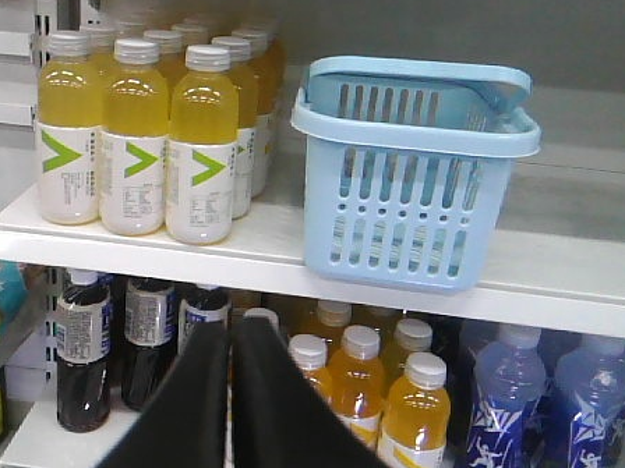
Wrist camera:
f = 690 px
- For someone facing the lens head-on, which arm, right or left, would have to reach across their body to touch the cap seen at <424, 368>?
1. right
2. left
- 1.
- Claim one: the cap seen at <424, 368> is longer than the basket seen at <415, 139>. Claim two: the cap seen at <424, 368> is shorter than the basket seen at <415, 139>. Which one can be rejected, claim two or claim one?
1. claim two
2. claim one
- 2.
- If the goal is to get the basket seen at <415, 139> nearer the photo's vertical midline, should I tap its right or left side?
1. left
2. right
- 2.
- Which would take more copies to span the length of a table: the basket seen at <415, 139> or the cap seen at <424, 368>?
1. the basket
2. the cap
- 2.
